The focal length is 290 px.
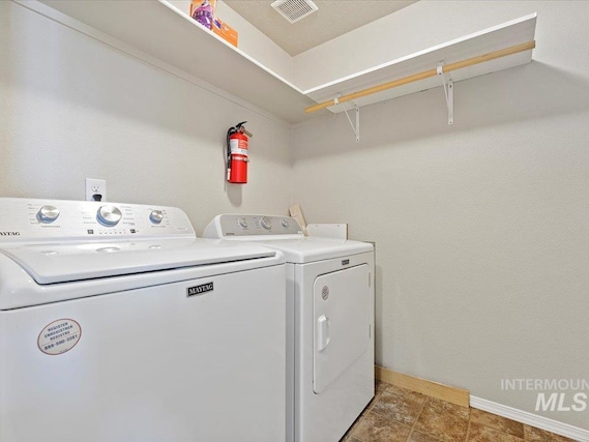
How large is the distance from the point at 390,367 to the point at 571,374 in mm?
928

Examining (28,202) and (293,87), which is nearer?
(28,202)

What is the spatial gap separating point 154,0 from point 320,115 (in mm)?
1392

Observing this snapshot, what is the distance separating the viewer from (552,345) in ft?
4.80

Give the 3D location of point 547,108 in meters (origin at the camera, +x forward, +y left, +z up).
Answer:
(1.48, -1.29, 0.58)

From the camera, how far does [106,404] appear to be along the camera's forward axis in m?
0.65

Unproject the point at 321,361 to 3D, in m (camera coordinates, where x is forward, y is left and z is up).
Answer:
(1.29, -0.12, -0.62)

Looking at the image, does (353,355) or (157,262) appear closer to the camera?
(157,262)

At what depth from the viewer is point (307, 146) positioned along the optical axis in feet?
7.94

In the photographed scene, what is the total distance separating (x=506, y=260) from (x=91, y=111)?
2.22m

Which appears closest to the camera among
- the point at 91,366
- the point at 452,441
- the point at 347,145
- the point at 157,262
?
the point at 91,366

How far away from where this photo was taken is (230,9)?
1867mm

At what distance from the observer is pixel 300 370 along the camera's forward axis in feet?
3.92

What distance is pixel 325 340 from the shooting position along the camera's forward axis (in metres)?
1.29

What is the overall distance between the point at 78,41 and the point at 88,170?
0.57 meters

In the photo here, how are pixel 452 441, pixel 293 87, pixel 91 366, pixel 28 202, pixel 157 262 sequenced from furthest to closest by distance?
pixel 293 87 > pixel 452 441 > pixel 28 202 > pixel 157 262 > pixel 91 366

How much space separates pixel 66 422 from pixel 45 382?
0.10 m

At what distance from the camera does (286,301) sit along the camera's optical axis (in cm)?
122

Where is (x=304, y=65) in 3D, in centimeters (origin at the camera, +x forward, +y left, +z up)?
(235, -8, 125)

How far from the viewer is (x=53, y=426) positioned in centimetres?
58

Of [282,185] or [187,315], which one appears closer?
[187,315]

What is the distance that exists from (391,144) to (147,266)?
1738 mm

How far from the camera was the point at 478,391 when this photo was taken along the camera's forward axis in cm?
166
